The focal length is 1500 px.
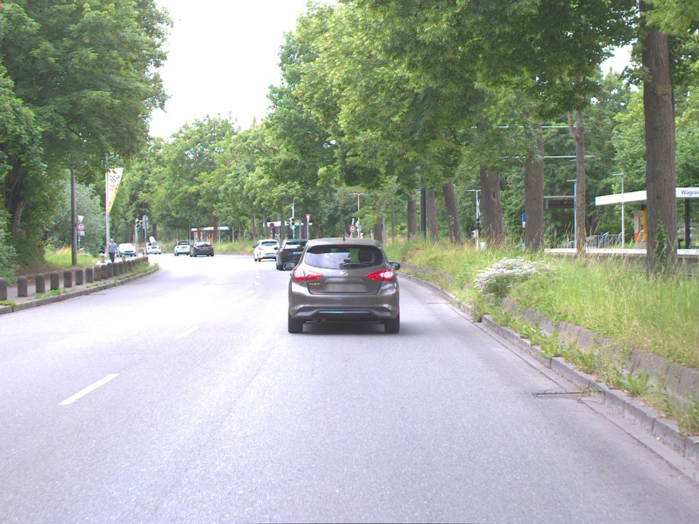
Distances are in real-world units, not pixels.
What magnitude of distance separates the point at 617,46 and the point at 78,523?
2079cm

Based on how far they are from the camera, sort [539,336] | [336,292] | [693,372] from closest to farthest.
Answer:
[693,372] → [539,336] → [336,292]

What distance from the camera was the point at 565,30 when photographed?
2483cm

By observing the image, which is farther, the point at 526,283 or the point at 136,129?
the point at 136,129

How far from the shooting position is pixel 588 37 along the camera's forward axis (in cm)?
2730

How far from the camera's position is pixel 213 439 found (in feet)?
37.7

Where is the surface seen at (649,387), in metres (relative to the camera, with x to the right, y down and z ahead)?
(2.61, 1.08, 13.01)

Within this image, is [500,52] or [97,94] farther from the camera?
[97,94]

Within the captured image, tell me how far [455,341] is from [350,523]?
563 inches

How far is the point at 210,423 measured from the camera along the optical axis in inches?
491

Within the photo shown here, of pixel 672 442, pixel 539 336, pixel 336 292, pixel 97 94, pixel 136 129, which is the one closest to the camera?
pixel 672 442

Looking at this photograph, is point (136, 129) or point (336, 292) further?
point (136, 129)

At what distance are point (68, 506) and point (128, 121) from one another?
160 feet

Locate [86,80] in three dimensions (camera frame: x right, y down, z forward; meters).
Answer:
(-9.46, -6.49, 53.94)

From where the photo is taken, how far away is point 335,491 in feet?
30.1

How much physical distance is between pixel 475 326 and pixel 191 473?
54.3 feet

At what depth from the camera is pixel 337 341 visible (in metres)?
22.2

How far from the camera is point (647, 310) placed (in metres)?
14.9

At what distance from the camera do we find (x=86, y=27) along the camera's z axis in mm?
52910

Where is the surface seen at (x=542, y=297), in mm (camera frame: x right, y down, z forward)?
(3096, 560, 24031)

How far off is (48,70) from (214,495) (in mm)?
46620

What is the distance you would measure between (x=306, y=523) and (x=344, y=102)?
3869 centimetres

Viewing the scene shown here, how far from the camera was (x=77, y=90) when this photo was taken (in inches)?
2191
